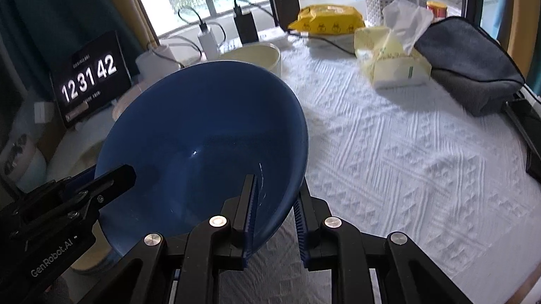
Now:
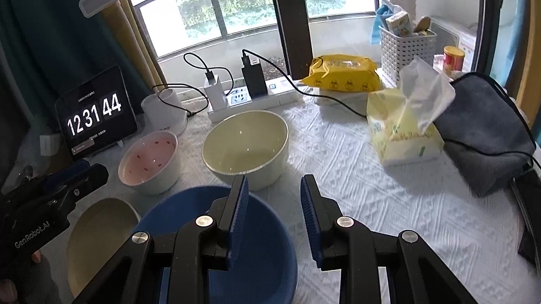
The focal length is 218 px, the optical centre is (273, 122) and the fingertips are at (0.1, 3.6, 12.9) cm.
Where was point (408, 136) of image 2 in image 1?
[395, 55]
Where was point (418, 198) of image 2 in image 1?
[414, 114]
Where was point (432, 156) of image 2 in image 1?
[421, 81]
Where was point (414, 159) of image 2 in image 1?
[404, 81]
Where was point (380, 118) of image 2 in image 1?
[367, 49]
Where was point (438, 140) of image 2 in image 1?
[425, 63]
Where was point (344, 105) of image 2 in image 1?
[332, 44]
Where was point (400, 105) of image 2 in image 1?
[385, 34]
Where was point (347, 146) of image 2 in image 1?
[338, 76]
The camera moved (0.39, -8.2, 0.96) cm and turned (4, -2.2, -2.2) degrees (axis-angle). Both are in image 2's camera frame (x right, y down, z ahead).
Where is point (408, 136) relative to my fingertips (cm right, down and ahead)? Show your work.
In image 1: (395, 55)
Lens distortion: too large to triangulate
Depth: about 23.5 cm
Right of the camera: about 16.9 cm
Down from the camera: about 1.7 cm
Offset = (right, down, depth) - fingertips = (16.9, 1.7, 23.5) - (0.1, 3.6, 12.9) = (16.8, -1.9, 10.6) cm
Between the fingers? no
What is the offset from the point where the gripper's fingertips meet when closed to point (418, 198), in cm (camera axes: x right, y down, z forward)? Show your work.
In image 1: (414, 114)
Lens distortion: too large to triangulate
Depth: about 21.5 cm
Right of the camera: about 18.0 cm
Down from the camera: about 9.4 cm
Offset = (right, down, depth) - fingertips = (18.0, 9.4, 21.5) - (0.1, 3.6, 12.9) = (17.9, 5.8, 8.6) cm
Between the fingers? no
